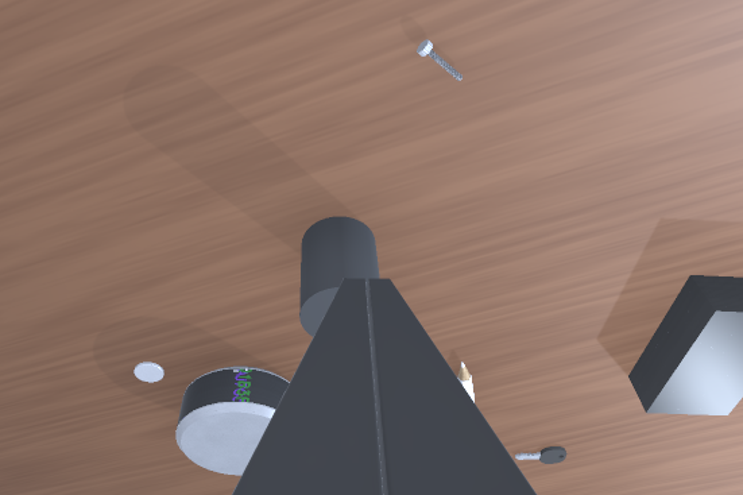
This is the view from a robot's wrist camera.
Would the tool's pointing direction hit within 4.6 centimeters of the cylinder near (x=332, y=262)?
no
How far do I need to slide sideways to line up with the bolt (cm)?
3 centimeters to the right
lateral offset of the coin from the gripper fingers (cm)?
13 centimeters to the left
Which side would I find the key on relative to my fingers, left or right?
right
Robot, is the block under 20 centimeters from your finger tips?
no
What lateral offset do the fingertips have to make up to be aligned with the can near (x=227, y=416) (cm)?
7 centimeters to the left
